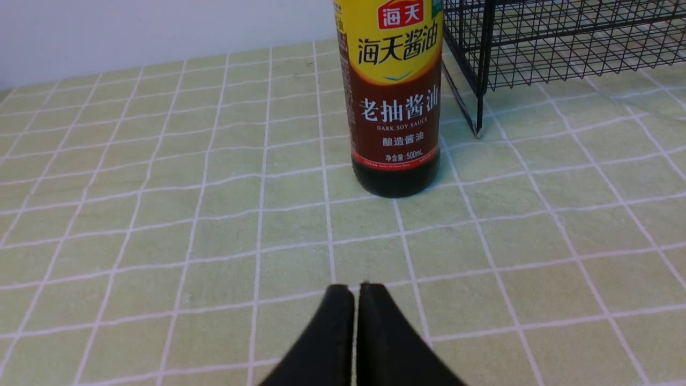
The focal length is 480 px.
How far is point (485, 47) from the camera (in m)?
0.332
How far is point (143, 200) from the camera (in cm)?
37.3
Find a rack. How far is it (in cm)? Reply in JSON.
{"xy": [546, 46], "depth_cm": 47.2}
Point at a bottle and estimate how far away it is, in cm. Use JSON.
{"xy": [389, 28], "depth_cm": 25.7}
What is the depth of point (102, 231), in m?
0.351
